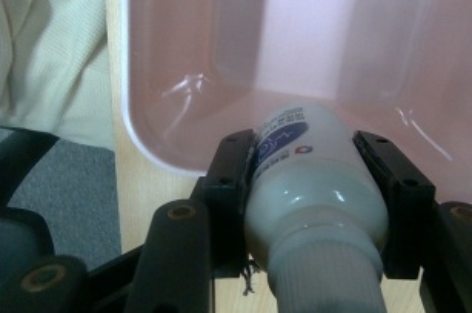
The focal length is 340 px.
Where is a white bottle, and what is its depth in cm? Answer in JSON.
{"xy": [317, 218], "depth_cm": 6.5}
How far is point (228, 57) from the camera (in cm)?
23.6
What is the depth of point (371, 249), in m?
0.063
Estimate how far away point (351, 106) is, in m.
0.249
